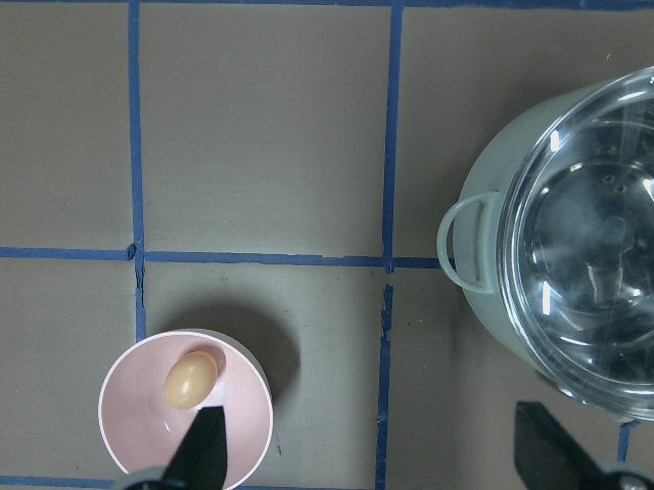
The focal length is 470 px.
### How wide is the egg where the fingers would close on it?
The egg is approximately 1.6 inches in width.

